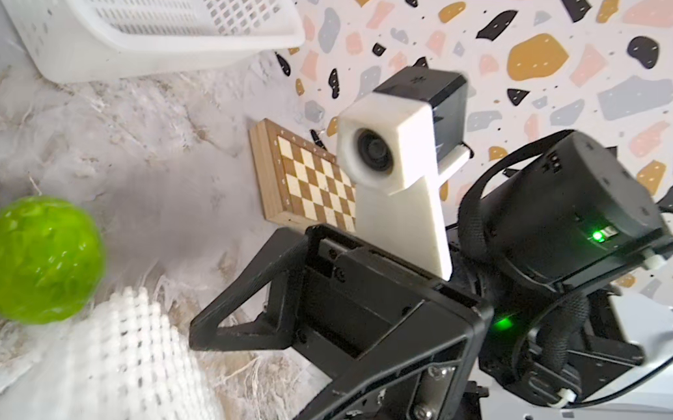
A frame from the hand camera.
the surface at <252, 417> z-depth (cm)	39
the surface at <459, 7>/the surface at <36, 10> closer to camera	surface at <36, 10>
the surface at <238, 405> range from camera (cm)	38
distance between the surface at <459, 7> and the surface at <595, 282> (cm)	52
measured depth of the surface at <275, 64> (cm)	70
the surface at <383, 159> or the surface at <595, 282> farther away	surface at <595, 282>
